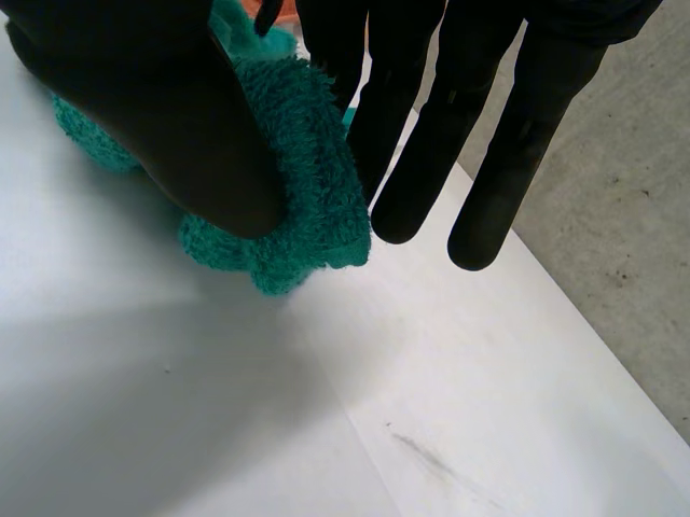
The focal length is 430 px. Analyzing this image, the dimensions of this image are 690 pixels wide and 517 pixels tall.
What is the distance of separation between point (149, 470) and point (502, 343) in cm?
30.7

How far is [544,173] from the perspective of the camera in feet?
2.122

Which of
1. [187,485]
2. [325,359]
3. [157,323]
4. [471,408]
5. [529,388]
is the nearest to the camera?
[187,485]

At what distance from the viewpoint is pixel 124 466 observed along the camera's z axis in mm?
133

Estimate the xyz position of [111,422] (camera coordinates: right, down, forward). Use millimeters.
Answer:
(-76, 55, 139)

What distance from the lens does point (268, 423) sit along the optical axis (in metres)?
0.175

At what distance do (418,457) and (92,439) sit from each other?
0.152 meters

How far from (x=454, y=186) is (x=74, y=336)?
0.533 metres

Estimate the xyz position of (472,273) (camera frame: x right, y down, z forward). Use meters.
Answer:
(0.132, 0.018, 0.425)

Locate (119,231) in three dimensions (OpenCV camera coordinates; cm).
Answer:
(-9.9, -1.1, 18.9)

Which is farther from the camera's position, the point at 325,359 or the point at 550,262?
the point at 550,262

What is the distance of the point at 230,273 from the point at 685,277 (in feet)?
1.966

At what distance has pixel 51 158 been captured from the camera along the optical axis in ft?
0.627

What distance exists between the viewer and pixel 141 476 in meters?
0.134

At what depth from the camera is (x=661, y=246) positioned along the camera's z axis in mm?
558

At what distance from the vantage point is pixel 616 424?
1.377 ft

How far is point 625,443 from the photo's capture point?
0.403 meters

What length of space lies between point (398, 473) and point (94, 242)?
17.2 cm

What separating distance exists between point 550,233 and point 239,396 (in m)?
0.599

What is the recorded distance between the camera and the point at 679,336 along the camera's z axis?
548 mm

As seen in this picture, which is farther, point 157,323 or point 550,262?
point 550,262

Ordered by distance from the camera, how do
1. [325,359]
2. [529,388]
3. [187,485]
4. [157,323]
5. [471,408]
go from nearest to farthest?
[187,485] < [157,323] < [325,359] < [471,408] < [529,388]

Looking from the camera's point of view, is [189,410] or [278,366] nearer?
[189,410]
